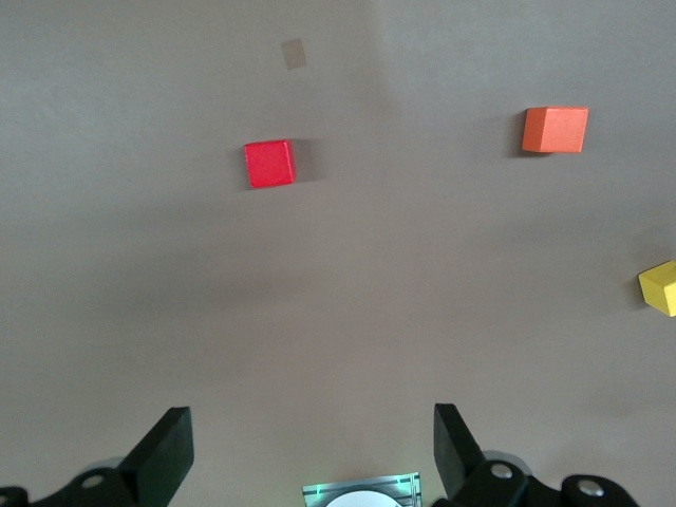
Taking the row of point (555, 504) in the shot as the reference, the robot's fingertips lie above it.
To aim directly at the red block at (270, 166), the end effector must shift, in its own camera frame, up.
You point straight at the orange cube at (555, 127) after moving 10 in right and 7 in up.
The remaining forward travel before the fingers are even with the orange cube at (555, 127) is 12 in.
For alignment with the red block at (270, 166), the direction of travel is left.
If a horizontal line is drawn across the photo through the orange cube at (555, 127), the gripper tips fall below it.
